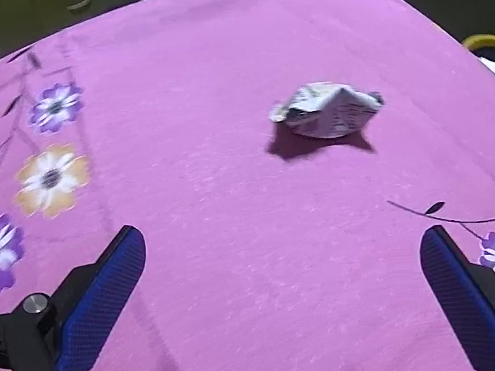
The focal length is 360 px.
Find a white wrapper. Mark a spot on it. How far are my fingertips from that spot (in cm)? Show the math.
Where the fingertips would meet: pixel (281, 227), depth ≈ 13.1 cm
White wrapper: pixel (321, 108), depth ≈ 25.4 cm
Forward = object depth - fingertip depth = 25.4 - 13.1 = 12.3 cm
Right of the fingertips ≈ 2.9 cm
Down from the fingertips ≈ -5.3 cm
Distance = √(forward² + right² + down²) = √(12.3² + 2.9² + (-5.3)²) = 13.7 cm
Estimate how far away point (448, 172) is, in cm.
26.6
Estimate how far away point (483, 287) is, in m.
0.076
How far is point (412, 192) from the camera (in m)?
0.254
